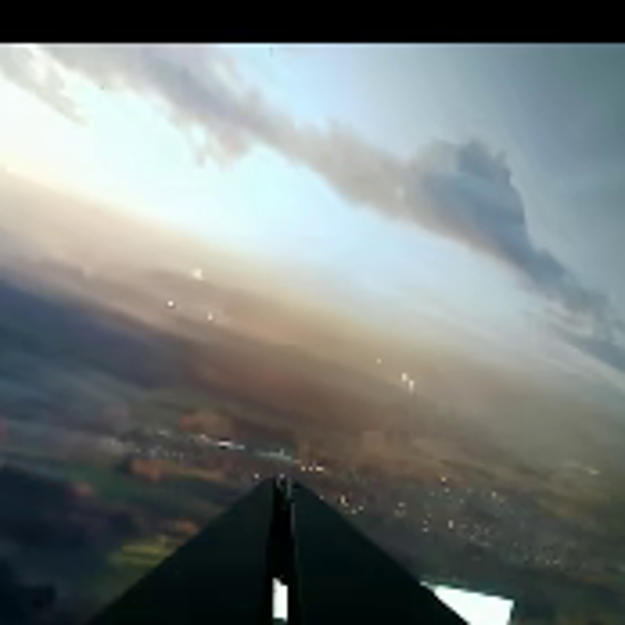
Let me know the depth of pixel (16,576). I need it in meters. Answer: 0.421
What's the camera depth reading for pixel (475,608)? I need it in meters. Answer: 0.603
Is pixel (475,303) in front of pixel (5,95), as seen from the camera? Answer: No
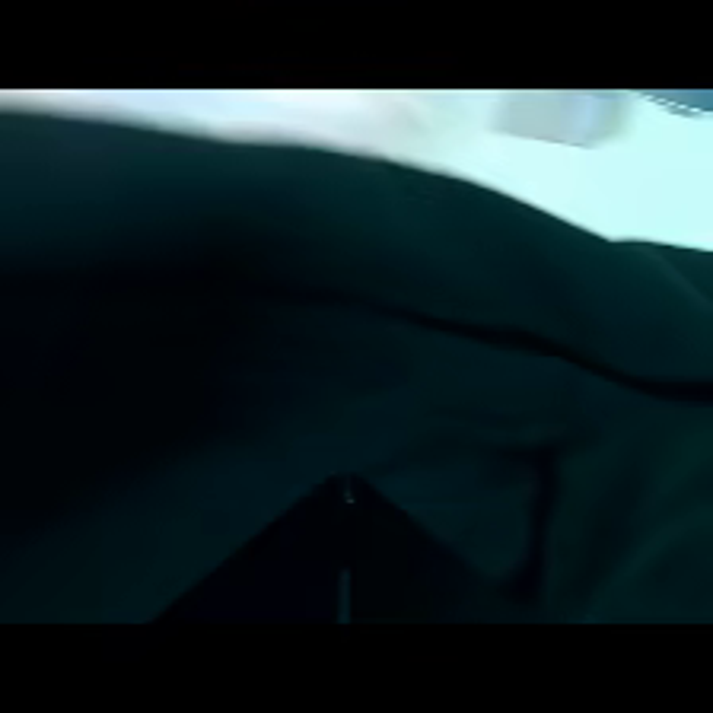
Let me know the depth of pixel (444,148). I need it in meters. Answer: 0.301
